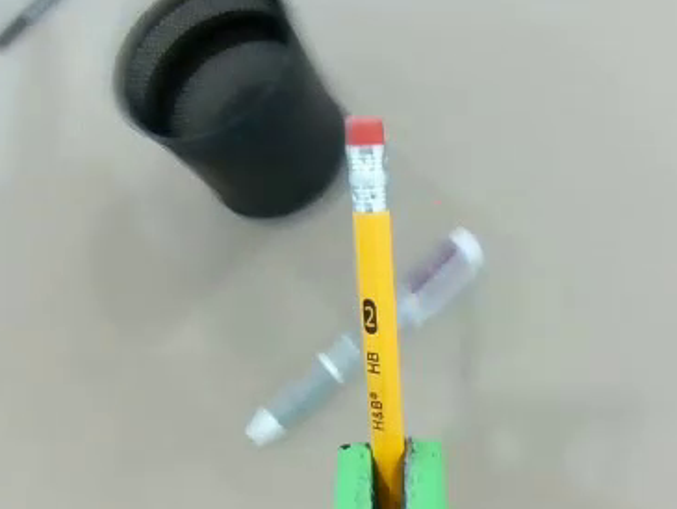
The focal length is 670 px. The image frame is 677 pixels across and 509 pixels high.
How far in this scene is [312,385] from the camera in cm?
31.3

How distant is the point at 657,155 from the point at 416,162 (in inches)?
4.86

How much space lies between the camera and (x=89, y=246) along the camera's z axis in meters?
0.369

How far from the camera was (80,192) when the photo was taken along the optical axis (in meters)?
0.380

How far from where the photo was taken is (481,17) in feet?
1.151

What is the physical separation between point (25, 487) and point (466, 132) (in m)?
0.312

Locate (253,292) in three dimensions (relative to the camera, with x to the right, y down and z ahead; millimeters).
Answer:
(-43, 19, 339)

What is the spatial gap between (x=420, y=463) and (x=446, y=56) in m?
0.267

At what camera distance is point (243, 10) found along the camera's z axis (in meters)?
0.294

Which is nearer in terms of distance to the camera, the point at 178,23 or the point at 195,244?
the point at 178,23

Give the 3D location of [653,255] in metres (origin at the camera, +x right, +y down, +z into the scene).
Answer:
(0.151, -0.002, 0.300)

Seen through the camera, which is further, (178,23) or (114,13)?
(114,13)

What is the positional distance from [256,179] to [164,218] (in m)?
0.085

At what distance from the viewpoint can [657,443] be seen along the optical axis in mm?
277

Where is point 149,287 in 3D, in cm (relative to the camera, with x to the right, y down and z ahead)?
(-10.2, 1.6, 35.4)

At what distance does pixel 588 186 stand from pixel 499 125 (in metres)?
0.055

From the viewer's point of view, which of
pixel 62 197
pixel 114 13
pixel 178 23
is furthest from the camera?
pixel 114 13

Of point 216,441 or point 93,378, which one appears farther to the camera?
point 93,378

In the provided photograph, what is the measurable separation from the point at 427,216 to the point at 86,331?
196mm

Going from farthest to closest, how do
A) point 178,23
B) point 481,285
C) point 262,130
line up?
point 481,285 > point 178,23 > point 262,130

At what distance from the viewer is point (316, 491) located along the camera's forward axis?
1.004ft

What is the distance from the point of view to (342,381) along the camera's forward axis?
0.318 meters

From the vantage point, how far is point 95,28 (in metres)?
0.411
